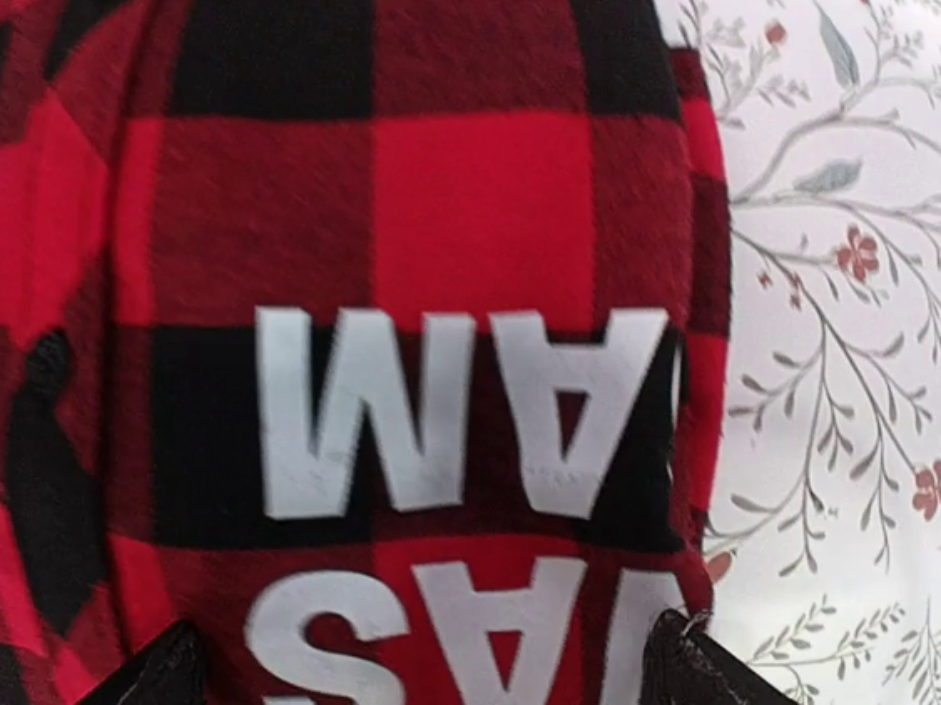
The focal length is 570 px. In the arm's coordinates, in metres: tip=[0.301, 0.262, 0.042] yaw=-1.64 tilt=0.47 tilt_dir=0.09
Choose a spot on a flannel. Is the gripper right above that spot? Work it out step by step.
Flannel: pixel (253, 239)
Where the gripper would land: (426, 647)
Offset right in the image ≈ -0.027 m
Offset up in the image ≈ 0.072 m
Image right, in the arm's axes = (cos(yaw), sin(yaw)) = (cos(-1.64), sin(-1.64)) = (-0.069, -0.998)
Image up, in the arm's axes = (-sin(yaw), cos(yaw)) = (0.998, -0.069)
Move = offset right × image right + offset up × image up = -0.027 × (-0.069, -0.998) + 0.072 × (0.998, -0.069) = (0.074, 0.022) m
New position = tip + move = (0.301, 0.262) + (0.074, 0.022) = (0.375, 0.284) m
Length of the move = √(0.074² + 0.022²) = 0.077 m
Lined up (within 0.02 m)? 0.077 ≥ 0.02, so no
